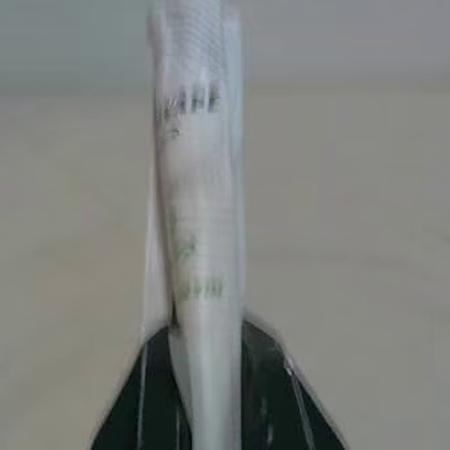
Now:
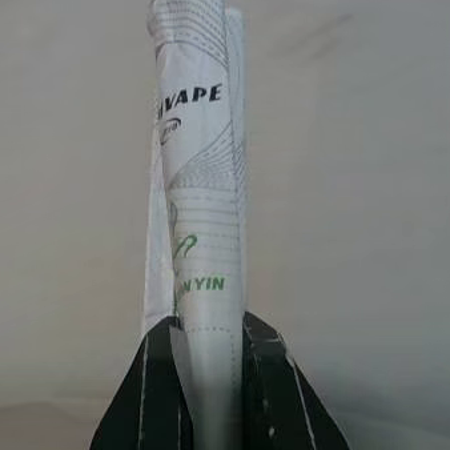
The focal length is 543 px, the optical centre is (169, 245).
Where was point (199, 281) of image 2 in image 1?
moved
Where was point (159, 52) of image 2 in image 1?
moved
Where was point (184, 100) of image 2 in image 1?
moved
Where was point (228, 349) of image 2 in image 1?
moved
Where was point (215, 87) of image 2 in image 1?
moved
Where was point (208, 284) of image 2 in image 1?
moved
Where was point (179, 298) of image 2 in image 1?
moved
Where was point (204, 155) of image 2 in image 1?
moved
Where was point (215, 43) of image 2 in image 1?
moved
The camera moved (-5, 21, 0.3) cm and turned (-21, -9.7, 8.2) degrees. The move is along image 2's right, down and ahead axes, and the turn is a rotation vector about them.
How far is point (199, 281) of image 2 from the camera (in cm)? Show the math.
In image 1: it moved, so can't triangulate
Depth by eye ≈ 9.3 cm
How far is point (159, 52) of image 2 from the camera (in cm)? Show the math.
In image 1: it moved, so can't triangulate
Depth by eye ≈ 11.5 cm
